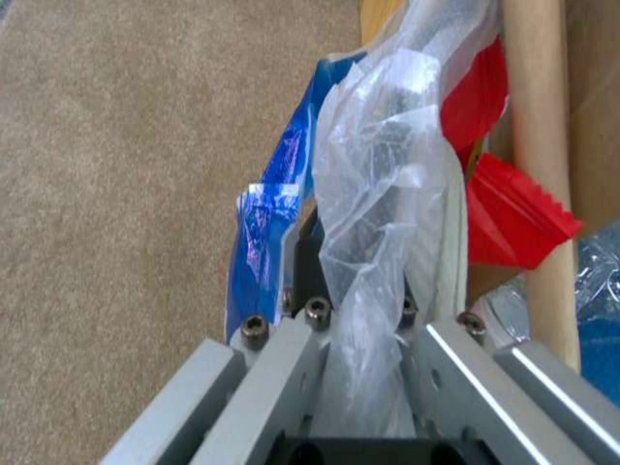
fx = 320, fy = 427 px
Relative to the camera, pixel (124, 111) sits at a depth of 17 inches.
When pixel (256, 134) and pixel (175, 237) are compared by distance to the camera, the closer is pixel (175, 237).
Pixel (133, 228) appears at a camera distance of 15 inches.
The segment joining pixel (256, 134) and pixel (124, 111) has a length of 7 inches.
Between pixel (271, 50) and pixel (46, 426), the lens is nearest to pixel (46, 426).
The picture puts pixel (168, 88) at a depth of 18 inches.
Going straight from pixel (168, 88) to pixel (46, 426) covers 14 inches.
